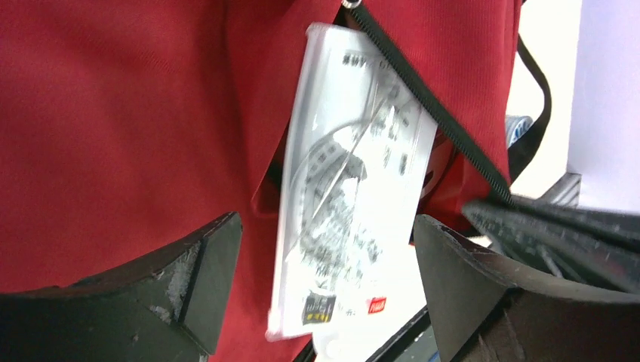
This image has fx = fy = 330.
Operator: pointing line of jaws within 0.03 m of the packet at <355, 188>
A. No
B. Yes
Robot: B
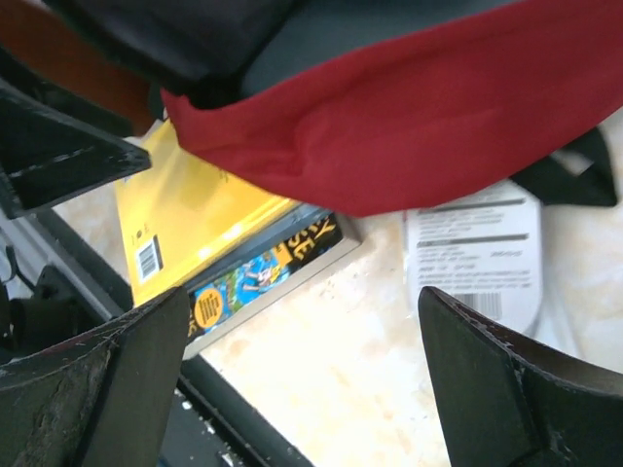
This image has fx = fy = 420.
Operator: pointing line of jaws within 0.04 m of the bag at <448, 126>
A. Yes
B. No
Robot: B
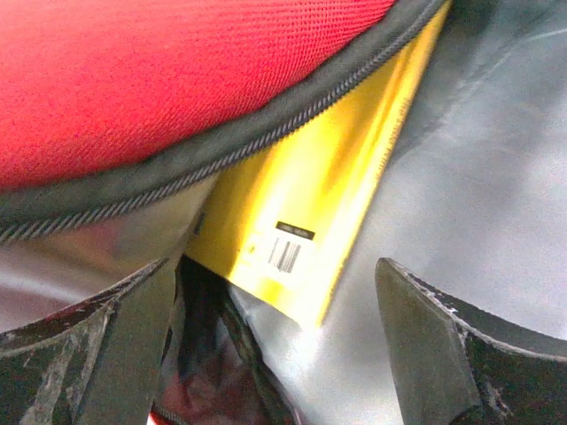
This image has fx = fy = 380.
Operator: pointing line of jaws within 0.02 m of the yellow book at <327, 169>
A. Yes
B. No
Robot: B
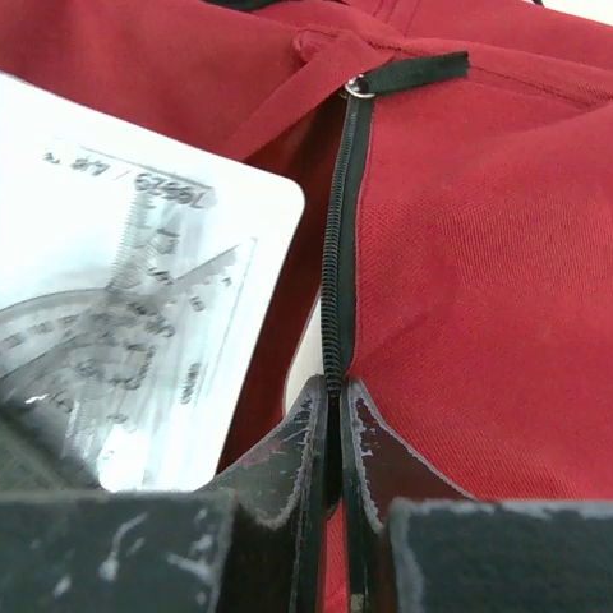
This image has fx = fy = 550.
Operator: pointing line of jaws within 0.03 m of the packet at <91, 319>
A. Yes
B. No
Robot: B
